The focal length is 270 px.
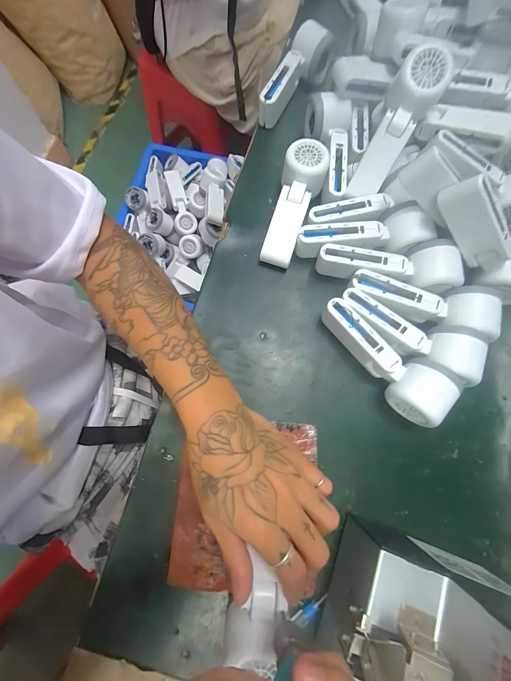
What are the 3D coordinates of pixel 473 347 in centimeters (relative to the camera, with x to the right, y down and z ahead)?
(22.4, 0.7, 27.7)

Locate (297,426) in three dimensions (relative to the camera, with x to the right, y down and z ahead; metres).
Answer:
(0.042, 0.086, 0.270)

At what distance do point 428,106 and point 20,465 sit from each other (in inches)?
23.96

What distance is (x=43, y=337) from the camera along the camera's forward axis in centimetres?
25.3

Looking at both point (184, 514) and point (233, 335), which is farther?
point (233, 335)

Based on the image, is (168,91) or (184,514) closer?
(184,514)

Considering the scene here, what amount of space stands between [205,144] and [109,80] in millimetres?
925

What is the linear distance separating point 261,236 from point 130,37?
1.797 meters

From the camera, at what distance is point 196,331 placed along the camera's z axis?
0.871 ft

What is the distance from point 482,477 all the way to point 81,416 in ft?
1.609

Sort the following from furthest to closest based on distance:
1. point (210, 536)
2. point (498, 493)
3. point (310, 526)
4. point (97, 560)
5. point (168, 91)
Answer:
point (168, 91)
point (97, 560)
point (498, 493)
point (210, 536)
point (310, 526)

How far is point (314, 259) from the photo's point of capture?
35.5 centimetres

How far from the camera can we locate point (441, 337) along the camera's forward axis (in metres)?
0.293

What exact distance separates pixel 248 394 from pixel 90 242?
22.8cm

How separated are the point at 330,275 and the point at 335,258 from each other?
3.2 cm

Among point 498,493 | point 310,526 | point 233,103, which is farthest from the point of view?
point 233,103

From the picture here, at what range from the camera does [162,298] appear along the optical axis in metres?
0.269

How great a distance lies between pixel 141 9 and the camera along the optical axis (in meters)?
0.686

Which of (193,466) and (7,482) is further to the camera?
(7,482)

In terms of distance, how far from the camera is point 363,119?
1.216 feet

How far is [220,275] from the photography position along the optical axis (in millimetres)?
356

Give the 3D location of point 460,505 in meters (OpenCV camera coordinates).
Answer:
(0.223, 0.179, 0.293)

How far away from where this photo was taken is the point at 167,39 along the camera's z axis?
68.2 cm
